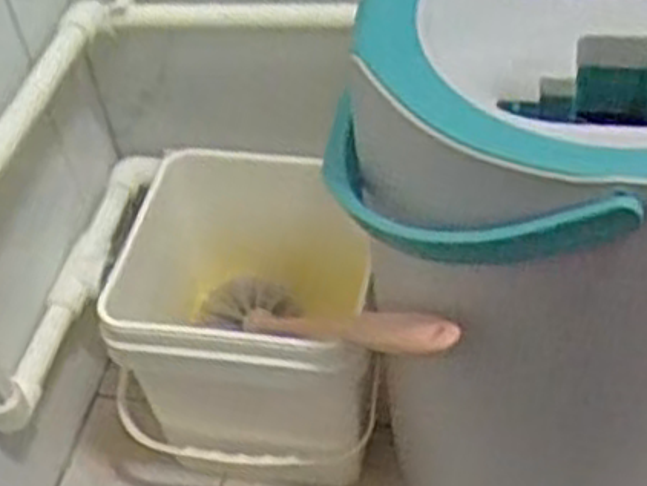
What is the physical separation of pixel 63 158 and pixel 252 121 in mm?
159

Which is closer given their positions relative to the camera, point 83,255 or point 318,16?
point 318,16

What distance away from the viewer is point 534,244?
518 mm

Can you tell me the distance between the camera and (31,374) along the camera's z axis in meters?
0.807

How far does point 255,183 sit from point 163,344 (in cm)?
17.9

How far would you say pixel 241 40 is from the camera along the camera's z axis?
864 mm

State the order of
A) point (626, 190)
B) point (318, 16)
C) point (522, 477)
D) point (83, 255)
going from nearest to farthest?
point (626, 190)
point (522, 477)
point (318, 16)
point (83, 255)

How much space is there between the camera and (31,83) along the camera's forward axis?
2.374 ft

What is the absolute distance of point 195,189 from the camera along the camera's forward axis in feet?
2.950

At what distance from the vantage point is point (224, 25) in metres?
0.856

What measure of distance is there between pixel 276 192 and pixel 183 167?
3.34 inches

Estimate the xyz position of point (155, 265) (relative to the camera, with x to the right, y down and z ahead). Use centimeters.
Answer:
(-14.3, 2.0, 93.3)

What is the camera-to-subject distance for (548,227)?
19.99 inches

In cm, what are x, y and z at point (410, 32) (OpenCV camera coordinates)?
(4.5, -10.7, 55.8)

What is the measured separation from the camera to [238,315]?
35.08 inches

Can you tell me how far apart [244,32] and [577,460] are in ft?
1.350

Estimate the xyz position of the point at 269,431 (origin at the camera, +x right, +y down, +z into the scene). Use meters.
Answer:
(-0.041, 0.141, 0.807)

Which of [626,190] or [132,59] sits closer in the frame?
[626,190]

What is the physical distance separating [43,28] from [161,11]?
0.091 meters

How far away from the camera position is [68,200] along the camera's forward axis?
91.2 centimetres

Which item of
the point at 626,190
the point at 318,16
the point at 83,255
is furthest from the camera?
the point at 83,255

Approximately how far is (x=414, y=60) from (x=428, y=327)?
0.474ft

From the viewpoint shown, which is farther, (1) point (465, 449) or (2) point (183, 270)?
(2) point (183, 270)
